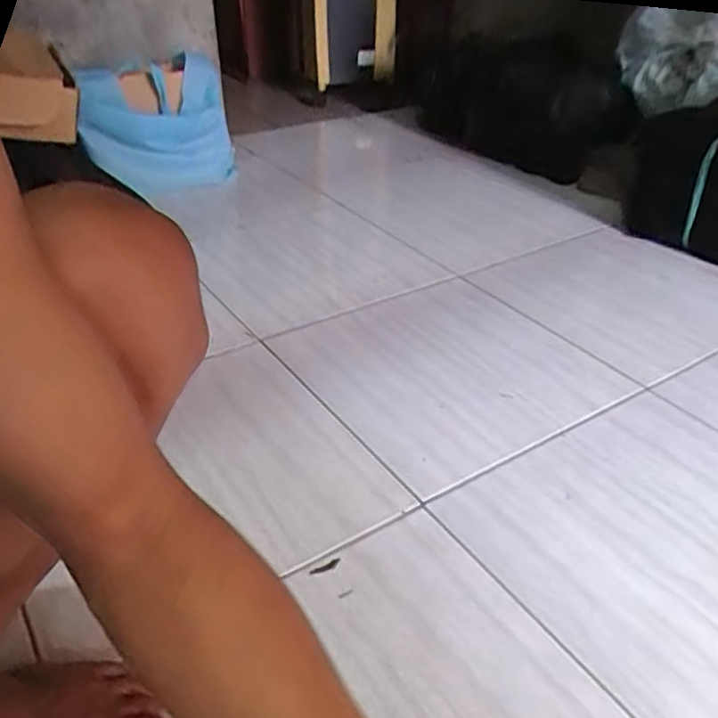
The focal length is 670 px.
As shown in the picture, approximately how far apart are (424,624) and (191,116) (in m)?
1.09

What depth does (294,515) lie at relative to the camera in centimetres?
73.7

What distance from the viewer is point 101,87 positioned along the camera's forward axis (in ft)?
3.74

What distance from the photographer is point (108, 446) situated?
294mm

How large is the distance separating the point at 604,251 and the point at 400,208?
1.329 feet

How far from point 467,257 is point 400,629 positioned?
806 mm

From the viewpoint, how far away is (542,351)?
3.298 feet

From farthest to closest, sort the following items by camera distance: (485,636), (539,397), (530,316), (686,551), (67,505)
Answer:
(530,316), (539,397), (686,551), (485,636), (67,505)

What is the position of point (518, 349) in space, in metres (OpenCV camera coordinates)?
(0.241, -0.014, 1.004)

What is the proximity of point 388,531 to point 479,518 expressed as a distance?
0.344 feet

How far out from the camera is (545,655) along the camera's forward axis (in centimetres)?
60.6

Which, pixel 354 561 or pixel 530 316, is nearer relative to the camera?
pixel 354 561

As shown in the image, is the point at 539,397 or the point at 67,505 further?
the point at 539,397

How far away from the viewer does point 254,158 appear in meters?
1.42

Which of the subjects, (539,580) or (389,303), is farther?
(389,303)

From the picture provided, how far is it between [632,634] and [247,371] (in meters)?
0.57

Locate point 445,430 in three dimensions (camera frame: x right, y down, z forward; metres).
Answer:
(0.112, 0.092, 0.858)

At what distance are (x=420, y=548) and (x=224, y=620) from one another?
41.7 centimetres

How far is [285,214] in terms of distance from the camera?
4.298 feet

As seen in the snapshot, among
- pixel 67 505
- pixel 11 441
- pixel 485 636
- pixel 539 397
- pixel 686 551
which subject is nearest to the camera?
pixel 11 441

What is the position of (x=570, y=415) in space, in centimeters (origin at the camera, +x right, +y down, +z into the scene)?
(27.4, 7.3, 86.5)

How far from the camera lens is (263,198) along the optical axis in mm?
1370

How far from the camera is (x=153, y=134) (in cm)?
115.7
